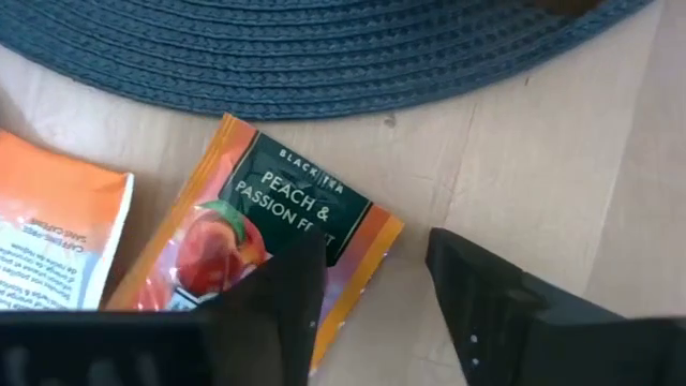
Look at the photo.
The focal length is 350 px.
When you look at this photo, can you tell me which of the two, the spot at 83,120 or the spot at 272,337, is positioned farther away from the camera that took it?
The spot at 83,120.
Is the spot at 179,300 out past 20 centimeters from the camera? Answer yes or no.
No.
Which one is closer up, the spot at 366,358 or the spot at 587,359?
The spot at 587,359.
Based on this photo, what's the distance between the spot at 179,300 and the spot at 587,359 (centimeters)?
9.7 centimeters.
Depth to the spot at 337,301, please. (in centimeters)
10.4 centimeters.
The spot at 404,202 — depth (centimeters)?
10.5 centimeters.
